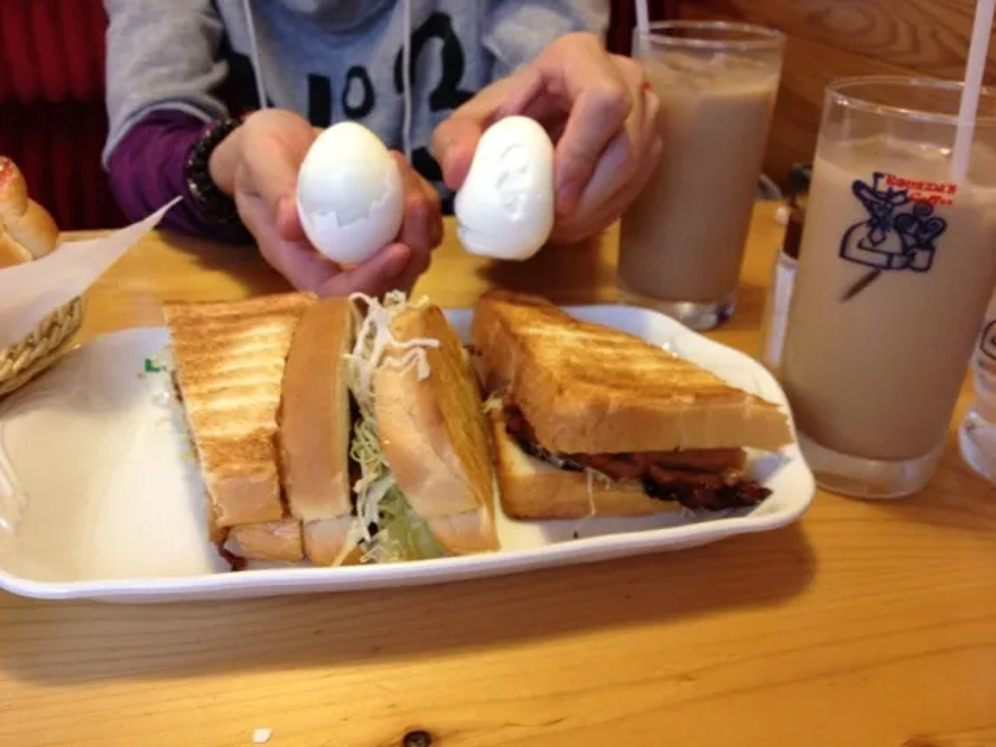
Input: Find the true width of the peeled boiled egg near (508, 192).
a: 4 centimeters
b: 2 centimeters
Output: a: 4 centimeters
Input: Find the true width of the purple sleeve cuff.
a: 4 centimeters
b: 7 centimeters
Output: b: 7 centimeters
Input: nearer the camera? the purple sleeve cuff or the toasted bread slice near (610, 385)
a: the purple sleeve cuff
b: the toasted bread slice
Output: b: the toasted bread slice
